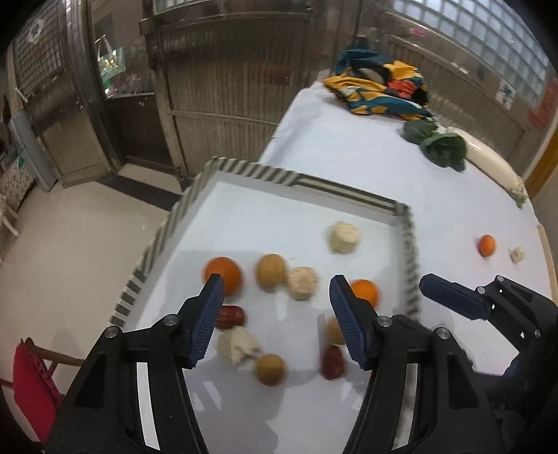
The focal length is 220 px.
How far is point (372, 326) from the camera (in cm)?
7.4
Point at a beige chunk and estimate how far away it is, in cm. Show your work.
Position in the image: (344, 237)
Endpoints: (341, 253), (348, 223)
Size in pixels = √((348 − 341)² + (253 − 223)²) = 31 px
True size ≈ 2.9 cm
Distance from the camera = focal length × true size / size in pixels = 220 × 2.9 / 31 = 20.6 cm
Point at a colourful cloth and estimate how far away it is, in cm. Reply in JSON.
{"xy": [372, 82], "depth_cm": 36.8}
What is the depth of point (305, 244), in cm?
20.6
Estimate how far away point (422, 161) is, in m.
0.321
